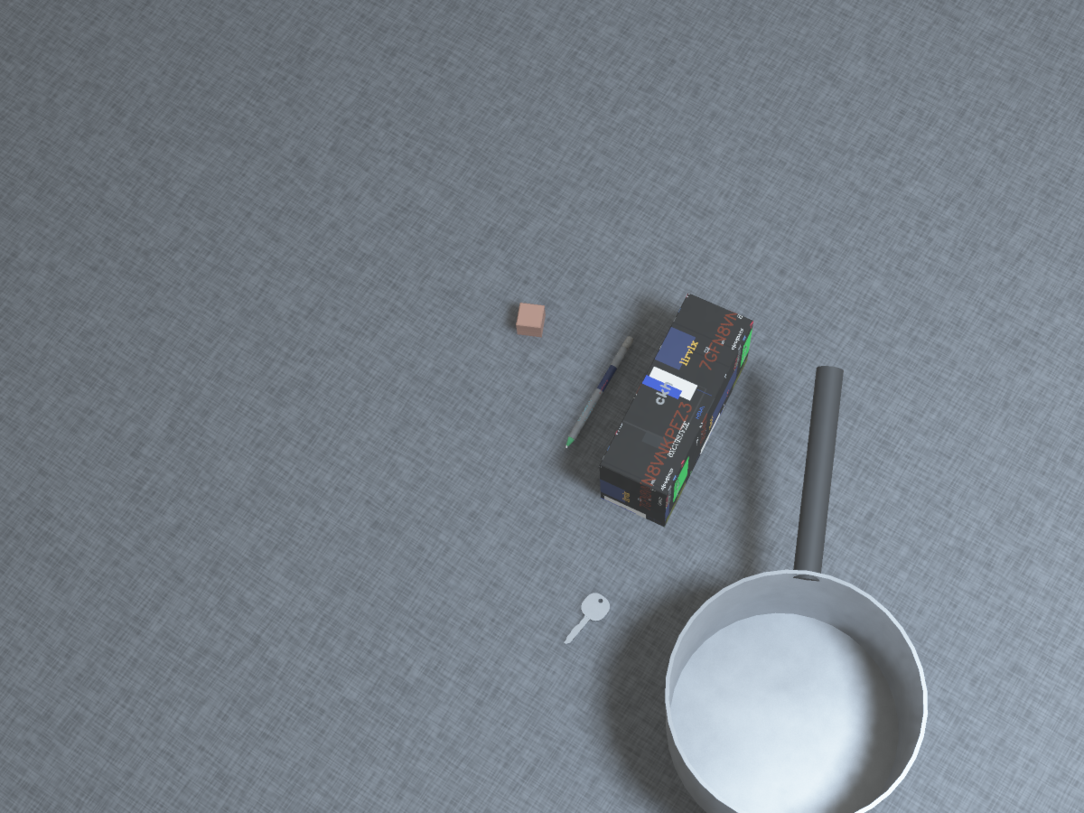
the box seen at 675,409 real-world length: 0.2 m.
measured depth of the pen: 1.5 m.
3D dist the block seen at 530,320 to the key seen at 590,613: 0.3 m.
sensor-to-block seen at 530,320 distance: 1.5 m.
